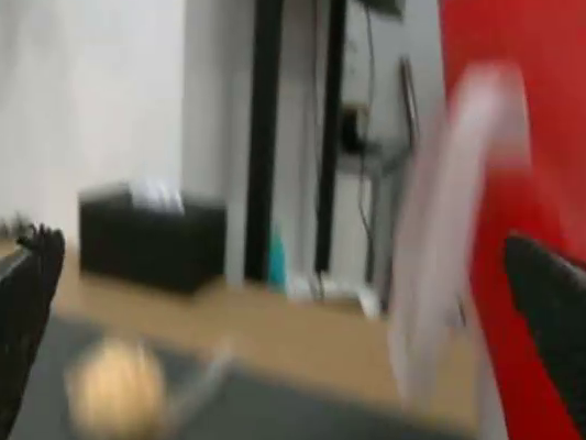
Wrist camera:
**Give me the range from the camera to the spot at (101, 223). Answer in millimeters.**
Its depth is about 793 mm.

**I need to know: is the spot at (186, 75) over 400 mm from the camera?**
Yep.

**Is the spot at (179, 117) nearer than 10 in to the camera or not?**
Nope.

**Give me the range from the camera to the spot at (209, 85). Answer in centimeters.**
It's 95.8 cm away.

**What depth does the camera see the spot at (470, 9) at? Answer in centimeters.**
Estimated at 24.7 cm.

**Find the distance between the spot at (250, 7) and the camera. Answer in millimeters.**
That's 1067 mm.

